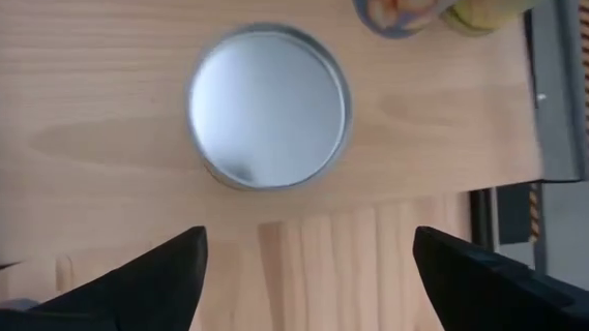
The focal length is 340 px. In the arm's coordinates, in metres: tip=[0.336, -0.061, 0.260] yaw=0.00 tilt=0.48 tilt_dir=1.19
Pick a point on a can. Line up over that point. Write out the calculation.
Can: pixel (395, 13)
Going straight down, the gripper lands at: (264, 223)
Offset right in the image ≈ 0.082 m
Offset up in the image ≈ 0.140 m
Image right, in the arm's axes = (cos(yaw), sin(yaw)) = (cos(0.00), sin(0.00)) = (1.000, 0.000)
Image up, in the arm's axes = (-sin(yaw), cos(yaw)) = (0.000, 1.000)
Move = offset right × image right + offset up × image up = 0.082 × (1.000, 0.000) + 0.140 × (0.000, 1.000) = (0.082, 0.140) m
Target = tip + move = (0.336, -0.061) + (0.082, 0.140) = (0.418, 0.079) m
Distance to move = √(0.082² + 0.140²) = 0.162 m
Lined up before moving (within 0.02 m)? 0.162 ≥ 0.02, so no
